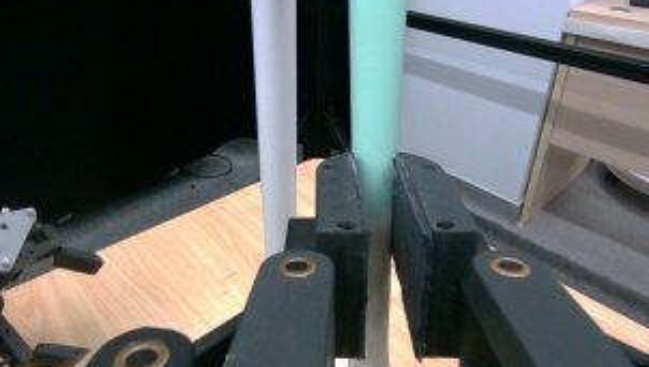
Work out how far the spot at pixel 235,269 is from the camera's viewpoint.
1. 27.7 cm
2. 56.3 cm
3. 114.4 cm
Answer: 2. 56.3 cm
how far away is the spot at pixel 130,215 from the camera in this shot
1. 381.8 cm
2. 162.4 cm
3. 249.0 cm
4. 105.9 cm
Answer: 2. 162.4 cm
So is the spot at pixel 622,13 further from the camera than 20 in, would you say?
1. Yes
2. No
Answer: 1. Yes
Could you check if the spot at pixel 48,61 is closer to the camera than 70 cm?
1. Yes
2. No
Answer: 2. No
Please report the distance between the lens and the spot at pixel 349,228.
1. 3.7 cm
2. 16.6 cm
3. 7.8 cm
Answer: 3. 7.8 cm
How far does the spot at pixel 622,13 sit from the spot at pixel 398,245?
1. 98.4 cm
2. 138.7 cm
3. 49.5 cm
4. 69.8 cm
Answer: 2. 138.7 cm
